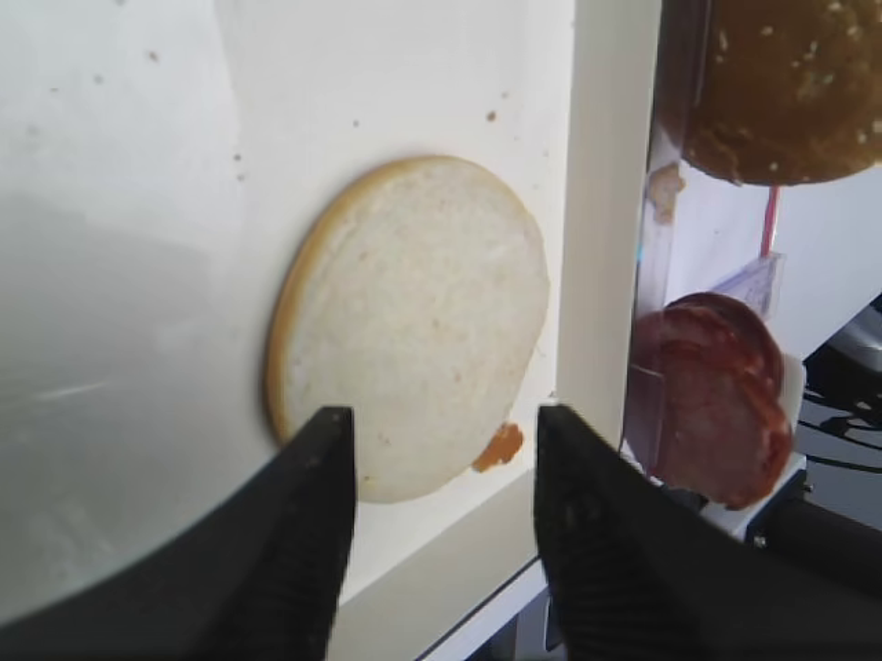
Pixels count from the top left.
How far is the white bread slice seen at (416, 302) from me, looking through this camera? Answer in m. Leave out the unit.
0.173
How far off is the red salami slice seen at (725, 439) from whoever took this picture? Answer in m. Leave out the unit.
0.235
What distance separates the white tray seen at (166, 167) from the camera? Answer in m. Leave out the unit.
0.130
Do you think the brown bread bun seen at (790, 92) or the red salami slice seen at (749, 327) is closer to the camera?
brown bread bun
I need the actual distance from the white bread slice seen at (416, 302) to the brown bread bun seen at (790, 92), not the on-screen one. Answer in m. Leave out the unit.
0.123
